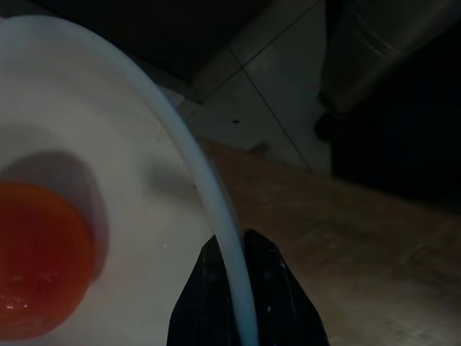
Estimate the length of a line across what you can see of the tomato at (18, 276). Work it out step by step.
True span ≈ 6.0 cm
Edges: (18, 183), (18, 338)
Apparent span = 338 - 183 = 155 px
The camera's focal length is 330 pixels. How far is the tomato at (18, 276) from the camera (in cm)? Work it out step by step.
Distance from the camera = focal length * true span / apparent span = 330 * 6.0 / 155 = 12.8 cm
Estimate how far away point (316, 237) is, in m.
0.18
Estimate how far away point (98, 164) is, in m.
0.14
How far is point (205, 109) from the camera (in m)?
1.00
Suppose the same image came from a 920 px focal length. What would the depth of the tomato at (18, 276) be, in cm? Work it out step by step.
Distance from the camera = focal length * true span / apparent span = 920 * 6.0 / 155 = 35.6 cm
